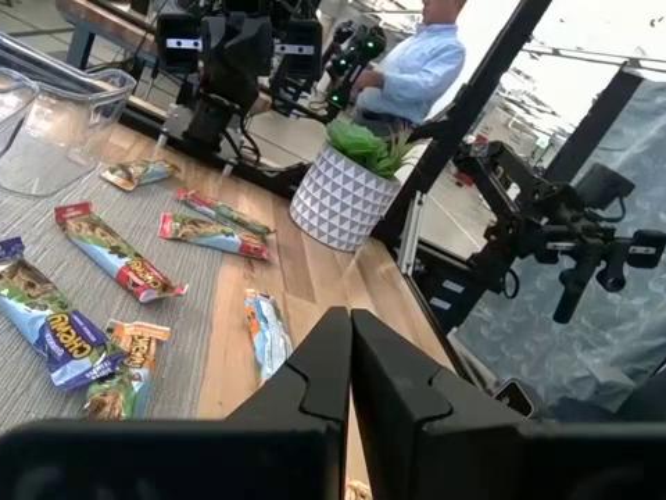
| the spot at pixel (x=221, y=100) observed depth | 685 millimeters |
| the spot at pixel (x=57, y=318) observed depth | 272 millimeters |
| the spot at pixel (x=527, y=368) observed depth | 1913 millimeters |
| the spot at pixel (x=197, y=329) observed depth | 360 millimeters |
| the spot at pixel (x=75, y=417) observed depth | 243 millimeters |
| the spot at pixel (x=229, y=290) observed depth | 433 millimeters |
